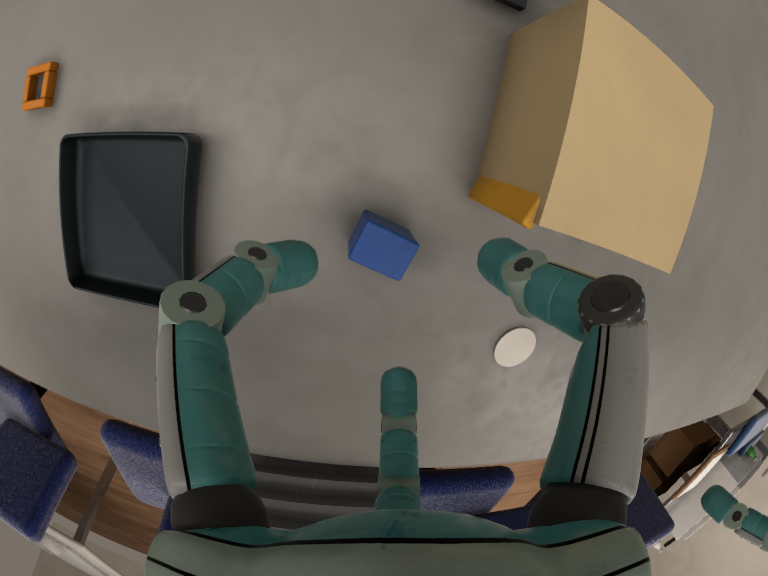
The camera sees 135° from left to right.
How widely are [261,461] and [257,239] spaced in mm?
296

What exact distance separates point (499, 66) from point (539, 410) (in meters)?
0.385

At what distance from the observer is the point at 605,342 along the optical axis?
0.187 ft

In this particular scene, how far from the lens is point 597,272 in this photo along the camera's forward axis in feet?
0.942

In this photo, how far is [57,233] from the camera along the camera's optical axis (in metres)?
0.205

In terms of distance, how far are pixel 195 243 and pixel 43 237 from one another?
0.208 m

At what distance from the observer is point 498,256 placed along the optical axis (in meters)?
0.107

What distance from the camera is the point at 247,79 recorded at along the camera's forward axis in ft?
0.614

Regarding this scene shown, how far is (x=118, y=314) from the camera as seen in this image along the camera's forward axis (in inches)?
9.86

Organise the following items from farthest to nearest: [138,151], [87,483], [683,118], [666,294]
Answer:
[87,483] > [666,294] > [138,151] > [683,118]

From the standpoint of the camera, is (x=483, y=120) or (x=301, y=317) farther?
(x=301, y=317)

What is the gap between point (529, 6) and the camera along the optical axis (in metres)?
0.176

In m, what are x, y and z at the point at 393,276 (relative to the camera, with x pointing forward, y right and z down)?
(0.222, 0.006, -0.008)

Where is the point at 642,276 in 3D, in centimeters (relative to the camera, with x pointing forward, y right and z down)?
(29.8, 30.4, -1.4)

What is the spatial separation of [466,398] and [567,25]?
1.136 feet

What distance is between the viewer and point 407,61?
7.67 inches

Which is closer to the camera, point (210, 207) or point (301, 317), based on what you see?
point (210, 207)

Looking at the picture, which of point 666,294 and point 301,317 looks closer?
point 301,317

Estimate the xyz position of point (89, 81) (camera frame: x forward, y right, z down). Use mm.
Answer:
(156, -255, -179)

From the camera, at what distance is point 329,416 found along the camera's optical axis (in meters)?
0.326

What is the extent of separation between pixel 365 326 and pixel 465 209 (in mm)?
130

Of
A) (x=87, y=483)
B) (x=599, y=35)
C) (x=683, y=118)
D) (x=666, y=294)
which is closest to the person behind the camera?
(x=599, y=35)

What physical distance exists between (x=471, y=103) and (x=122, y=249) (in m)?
0.316
